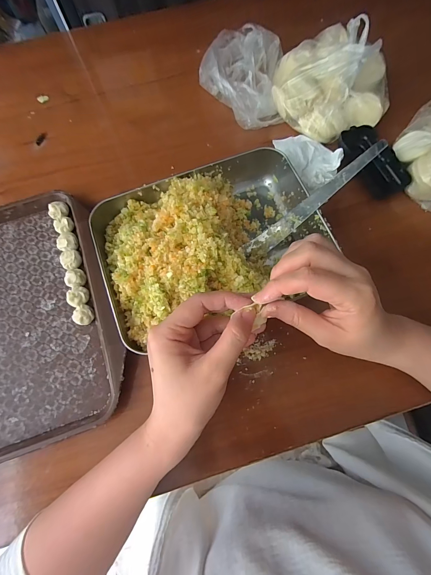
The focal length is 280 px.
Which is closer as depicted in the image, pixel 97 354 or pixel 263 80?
pixel 97 354

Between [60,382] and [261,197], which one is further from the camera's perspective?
[261,197]

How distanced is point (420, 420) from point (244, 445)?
1.809 ft

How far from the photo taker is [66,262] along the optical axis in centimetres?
34.1

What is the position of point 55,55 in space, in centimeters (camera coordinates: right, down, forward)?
(-28.2, -41.0, 49.2)

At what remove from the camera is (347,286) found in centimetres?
20.6

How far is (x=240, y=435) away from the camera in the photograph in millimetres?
295

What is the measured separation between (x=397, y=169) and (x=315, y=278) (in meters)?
0.281

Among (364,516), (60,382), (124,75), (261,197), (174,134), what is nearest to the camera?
(364,516)

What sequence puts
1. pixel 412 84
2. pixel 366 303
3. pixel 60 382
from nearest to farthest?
1. pixel 366 303
2. pixel 60 382
3. pixel 412 84

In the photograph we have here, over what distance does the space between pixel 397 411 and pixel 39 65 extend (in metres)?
0.745

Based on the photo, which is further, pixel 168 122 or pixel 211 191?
pixel 168 122

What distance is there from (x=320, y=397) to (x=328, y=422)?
0.026m

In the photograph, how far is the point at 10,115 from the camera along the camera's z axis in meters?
0.452

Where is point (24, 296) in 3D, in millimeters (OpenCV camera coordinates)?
(-236, 12, 345)

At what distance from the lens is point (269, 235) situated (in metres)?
0.346

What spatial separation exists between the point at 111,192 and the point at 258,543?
0.440m

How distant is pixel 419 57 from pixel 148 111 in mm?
967

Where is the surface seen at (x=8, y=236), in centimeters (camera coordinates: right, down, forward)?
(-27.8, -6.9, 37.5)

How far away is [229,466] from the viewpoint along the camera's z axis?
285 mm

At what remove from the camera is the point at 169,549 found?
0.977ft

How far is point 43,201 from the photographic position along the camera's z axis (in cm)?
37.7

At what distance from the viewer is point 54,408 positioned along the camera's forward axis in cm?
30.3
